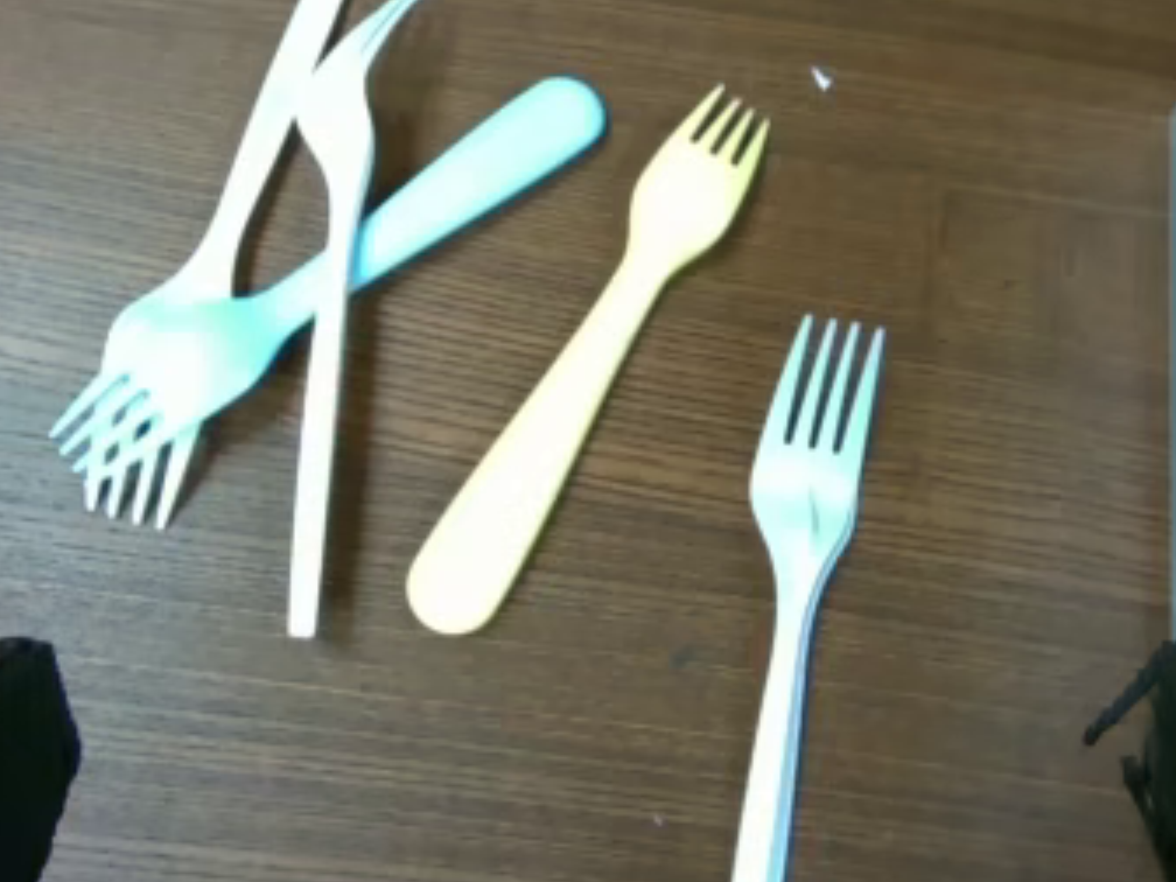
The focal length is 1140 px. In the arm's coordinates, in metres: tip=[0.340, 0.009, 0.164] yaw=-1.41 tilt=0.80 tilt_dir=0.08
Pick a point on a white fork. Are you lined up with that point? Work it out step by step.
White fork: pixel (810, 453)
Where the gripper would land, going straight down: (546, 699)
Error right in the image: about 0.064 m
Error up in the image: about 0.058 m
Image right, in the arm's axes = (cos(yaw), sin(yaw)) = (cos(-1.41), sin(-1.41)) = (0.160, -0.987)
Image up, in the arm's axes = (-sin(yaw), cos(yaw)) = (0.987, 0.160)
Move = error right * image right + error up * image up = 0.064 * (0.160, -0.987) + 0.058 * (0.987, 0.160) = (0.067, -0.054) m
Target = tip + move = (0.340, 0.009) + (0.067, -0.054) = (0.407, -0.045) m
Distance to move = sqrt(0.067^2 + (-0.054)^2) = 0.086 m
Lined up (within 0.02 m)? 0.086 >= 0.02, so no
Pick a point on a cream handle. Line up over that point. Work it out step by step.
Cream handle: pixel (467, 565)
Where the gripper would land, going straight down: (546, 699)
Error right in the image: about -0.020 m
Error up in the image: about 0.030 m
Image right, in the arm's axes = (cos(yaw), sin(yaw)) = (cos(-1.41), sin(-1.41)) = (0.160, -0.987)
Image up, in the arm's axes = (-sin(yaw), cos(yaw)) = (0.987, 0.160)
Move = error right * image right + error up * image up = -0.020 * (0.160, -0.987) + 0.030 * (0.987, 0.160) = (0.026, 0.025) m
Target = tip + move = (0.340, 0.009) + (0.026, 0.025) = (0.366, 0.034) m
Distance to move = sqrt(0.026^2 + 0.025^2) = 0.036 m
Already lined up (within 0.02 m)? 0.036 >= 0.02, so no
